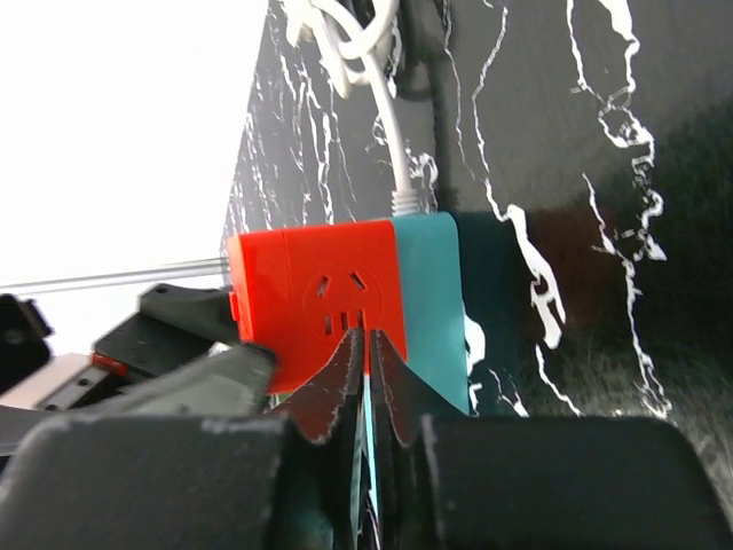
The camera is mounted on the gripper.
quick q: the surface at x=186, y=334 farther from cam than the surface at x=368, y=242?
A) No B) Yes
B
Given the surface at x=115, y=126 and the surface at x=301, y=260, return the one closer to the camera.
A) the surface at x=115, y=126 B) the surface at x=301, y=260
B
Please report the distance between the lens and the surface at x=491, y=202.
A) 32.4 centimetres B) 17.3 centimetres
B
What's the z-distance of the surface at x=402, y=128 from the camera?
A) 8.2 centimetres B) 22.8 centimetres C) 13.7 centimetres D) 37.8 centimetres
B
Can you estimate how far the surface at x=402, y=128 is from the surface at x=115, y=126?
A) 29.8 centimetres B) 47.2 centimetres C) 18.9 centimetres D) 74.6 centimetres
B
